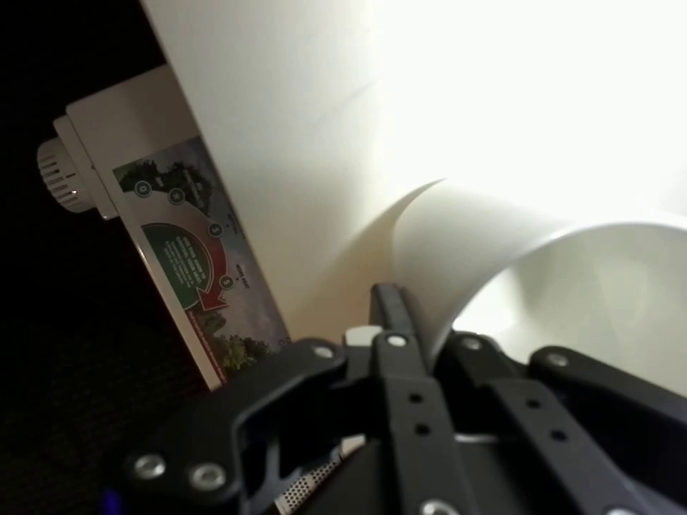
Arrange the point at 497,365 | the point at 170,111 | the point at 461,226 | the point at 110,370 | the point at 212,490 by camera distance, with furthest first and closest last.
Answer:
the point at 110,370 → the point at 170,111 → the point at 461,226 → the point at 497,365 → the point at 212,490

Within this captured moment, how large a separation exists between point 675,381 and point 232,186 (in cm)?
16.7

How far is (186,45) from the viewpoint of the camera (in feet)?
0.614

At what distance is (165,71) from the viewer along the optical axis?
342mm

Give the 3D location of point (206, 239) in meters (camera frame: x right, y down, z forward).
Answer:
(-0.101, -0.013, 0.382)

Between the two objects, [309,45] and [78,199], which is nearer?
[309,45]

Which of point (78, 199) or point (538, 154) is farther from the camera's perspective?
point (78, 199)

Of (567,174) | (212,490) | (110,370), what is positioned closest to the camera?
(212,490)

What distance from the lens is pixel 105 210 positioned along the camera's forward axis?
1.217 feet

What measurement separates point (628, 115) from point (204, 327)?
0.314m

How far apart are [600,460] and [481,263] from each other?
6.2cm

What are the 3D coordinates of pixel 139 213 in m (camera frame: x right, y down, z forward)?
(-0.147, -0.032, 0.371)

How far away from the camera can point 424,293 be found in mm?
153

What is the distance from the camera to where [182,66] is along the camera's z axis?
18.9 cm

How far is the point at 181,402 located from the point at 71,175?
0.846m

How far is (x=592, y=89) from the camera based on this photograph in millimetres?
211

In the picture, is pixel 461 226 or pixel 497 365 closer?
pixel 497 365

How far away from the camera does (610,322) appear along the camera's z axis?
0.193m

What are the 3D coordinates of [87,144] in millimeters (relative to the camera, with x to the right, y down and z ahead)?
(-176, -78, 353)

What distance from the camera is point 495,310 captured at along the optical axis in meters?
0.225

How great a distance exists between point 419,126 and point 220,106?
0.252 feet

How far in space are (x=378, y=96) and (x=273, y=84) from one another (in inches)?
1.58

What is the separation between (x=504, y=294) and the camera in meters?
0.223
